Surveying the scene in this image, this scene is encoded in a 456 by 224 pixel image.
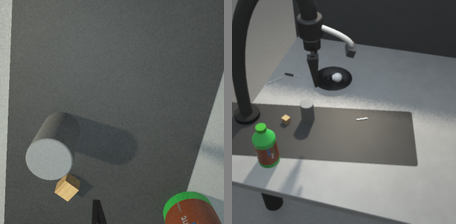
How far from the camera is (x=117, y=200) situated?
0.38 metres

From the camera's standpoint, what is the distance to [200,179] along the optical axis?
0.37 metres

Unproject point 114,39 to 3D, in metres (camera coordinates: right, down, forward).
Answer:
(0.002, -0.081, 0.302)

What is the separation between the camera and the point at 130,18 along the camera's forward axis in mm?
295

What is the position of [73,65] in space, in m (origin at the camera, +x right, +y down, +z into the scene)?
(-0.044, -0.054, 0.311)

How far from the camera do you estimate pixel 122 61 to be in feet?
1.02

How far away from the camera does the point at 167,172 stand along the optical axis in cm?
36.0

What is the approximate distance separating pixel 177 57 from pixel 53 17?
145 mm

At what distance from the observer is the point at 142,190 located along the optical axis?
370 millimetres

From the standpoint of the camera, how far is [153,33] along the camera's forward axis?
30.1cm

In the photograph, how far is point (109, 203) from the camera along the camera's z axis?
0.38m

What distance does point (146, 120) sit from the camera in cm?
33.5

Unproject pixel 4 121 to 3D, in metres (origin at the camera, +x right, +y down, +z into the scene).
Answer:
(-0.134, 0.012, 0.335)
